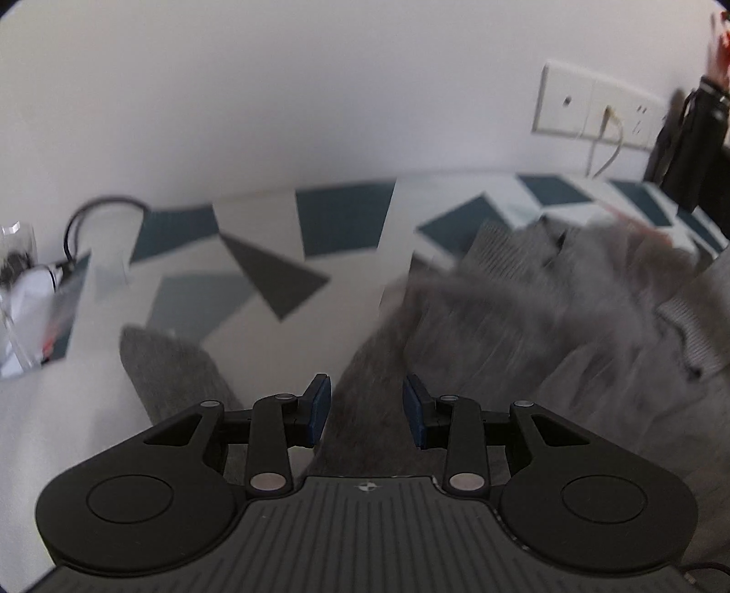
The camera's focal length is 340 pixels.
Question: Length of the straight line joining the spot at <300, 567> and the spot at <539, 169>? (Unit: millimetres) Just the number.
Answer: 481

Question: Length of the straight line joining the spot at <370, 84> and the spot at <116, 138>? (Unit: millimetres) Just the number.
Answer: 271

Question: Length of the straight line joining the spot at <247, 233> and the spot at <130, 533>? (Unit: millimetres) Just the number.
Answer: 293

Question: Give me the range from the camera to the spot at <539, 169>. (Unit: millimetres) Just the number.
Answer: 392

